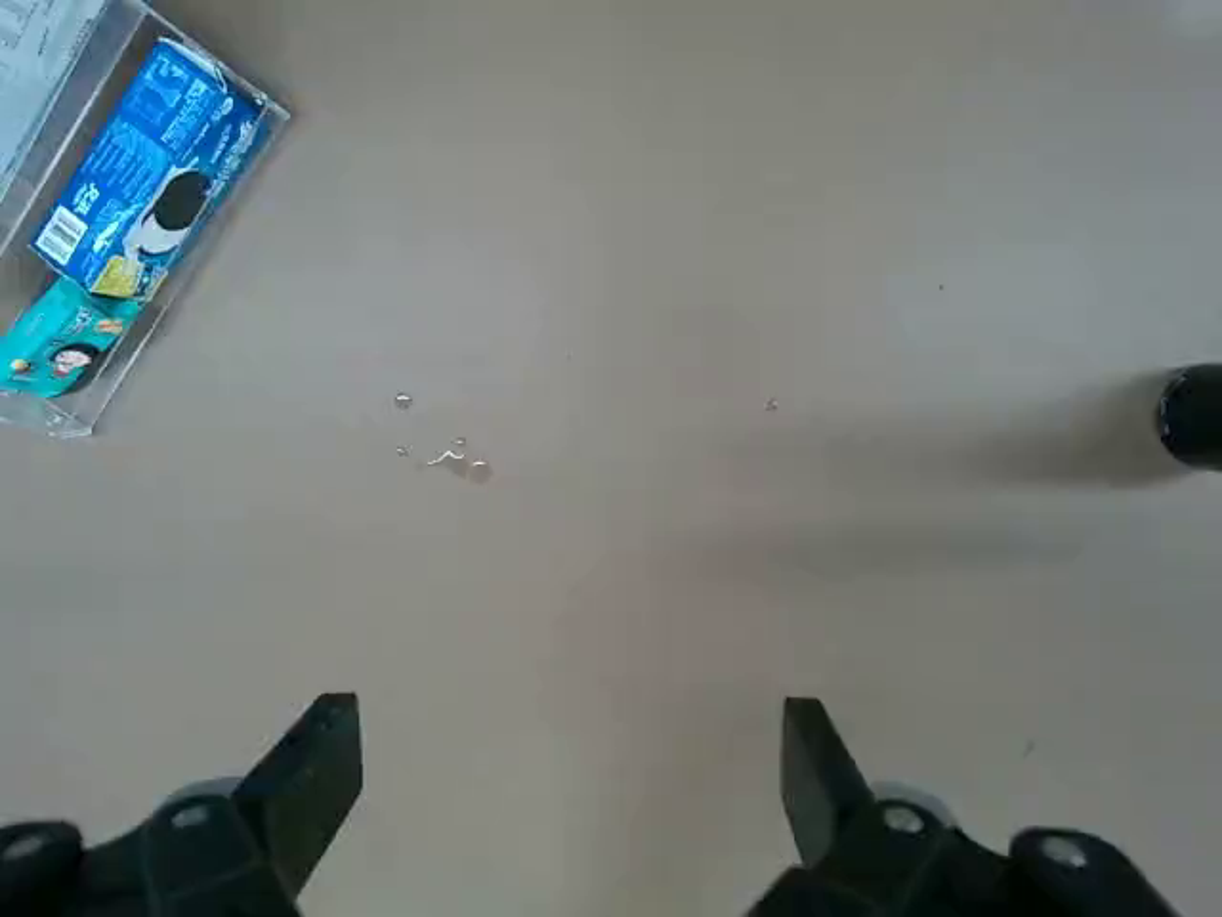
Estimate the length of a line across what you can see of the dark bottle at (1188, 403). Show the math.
Actual size ≈ 7.9 cm
Edge pixels: (1188, 365), (1188, 465)
Apparent size = 465 - 365 = 100 px
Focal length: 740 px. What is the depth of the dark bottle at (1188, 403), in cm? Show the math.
Distance from the camera = focal length × actual size / apparent size = 740 × 7.9 / 100 = 58.5 cm
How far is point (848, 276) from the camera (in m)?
0.583
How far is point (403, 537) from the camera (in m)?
0.614
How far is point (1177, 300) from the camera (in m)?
0.581
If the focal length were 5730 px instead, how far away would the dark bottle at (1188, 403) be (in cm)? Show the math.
Distance from the camera = focal length × actual size / apparent size = 5730 × 7.9 / 100 = 452.7 cm
